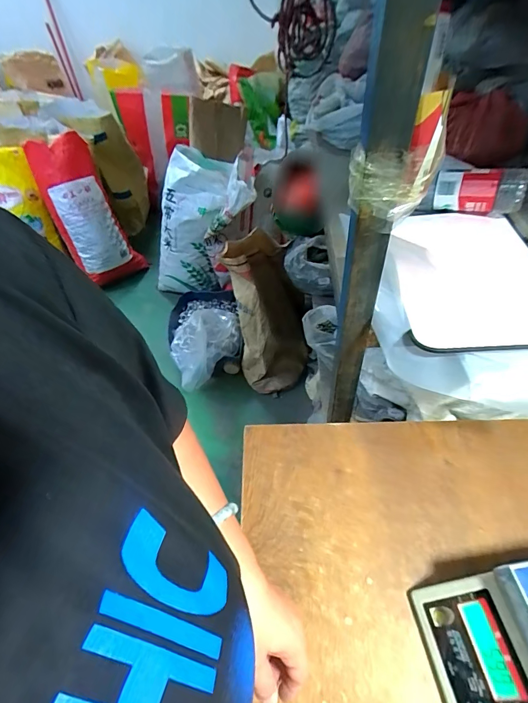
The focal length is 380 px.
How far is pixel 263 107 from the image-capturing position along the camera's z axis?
174.8cm

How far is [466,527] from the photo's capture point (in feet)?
1.544

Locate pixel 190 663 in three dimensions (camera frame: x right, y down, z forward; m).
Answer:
(-0.029, 0.124, 0.149)

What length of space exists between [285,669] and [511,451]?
40.5 centimetres

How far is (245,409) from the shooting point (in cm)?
144.7

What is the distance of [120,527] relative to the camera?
0.149m

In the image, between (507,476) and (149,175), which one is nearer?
(507,476)

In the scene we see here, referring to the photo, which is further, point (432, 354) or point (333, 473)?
point (333, 473)

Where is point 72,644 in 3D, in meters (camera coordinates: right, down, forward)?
(-0.064, 0.098, 0.125)

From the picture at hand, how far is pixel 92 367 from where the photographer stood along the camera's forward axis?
184 millimetres

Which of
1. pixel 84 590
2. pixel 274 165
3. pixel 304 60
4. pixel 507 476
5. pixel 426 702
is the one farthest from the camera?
pixel 274 165

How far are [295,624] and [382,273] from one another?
36.4cm

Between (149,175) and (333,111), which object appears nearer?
(333,111)

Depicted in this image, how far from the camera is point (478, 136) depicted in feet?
2.316

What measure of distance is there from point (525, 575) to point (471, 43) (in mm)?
777

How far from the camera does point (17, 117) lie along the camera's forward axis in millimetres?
1759

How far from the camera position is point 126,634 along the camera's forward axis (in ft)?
0.448

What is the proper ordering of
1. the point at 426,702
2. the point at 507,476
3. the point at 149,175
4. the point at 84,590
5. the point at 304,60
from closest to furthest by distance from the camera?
the point at 84,590
the point at 426,702
the point at 507,476
the point at 304,60
the point at 149,175

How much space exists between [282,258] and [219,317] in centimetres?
40.2

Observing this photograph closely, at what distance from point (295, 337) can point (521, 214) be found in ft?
2.846

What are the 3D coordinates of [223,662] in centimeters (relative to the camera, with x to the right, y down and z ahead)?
(-1.7, 13.3, 16.0)

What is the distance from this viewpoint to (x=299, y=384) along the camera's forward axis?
146.5 centimetres

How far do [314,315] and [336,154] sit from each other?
34.7 cm
